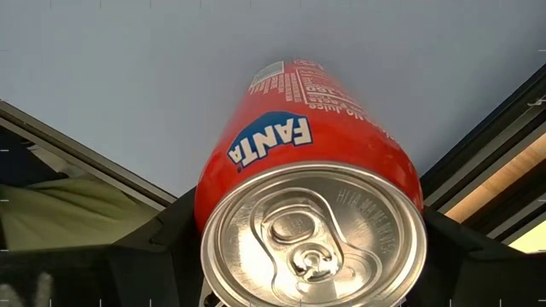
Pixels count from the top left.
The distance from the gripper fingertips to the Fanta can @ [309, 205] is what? 4.5 centimetres
